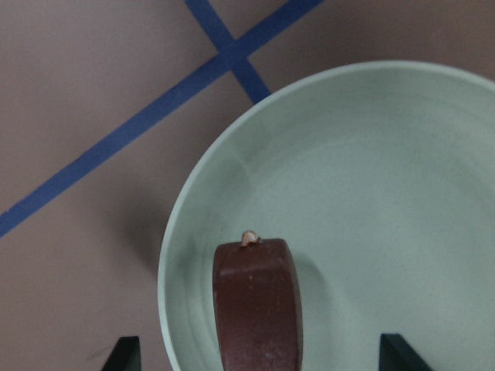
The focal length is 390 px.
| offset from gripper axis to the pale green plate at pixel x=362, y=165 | right: 2.1 inches and up: 2.9 inches |
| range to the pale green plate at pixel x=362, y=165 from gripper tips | 3.8 inches |
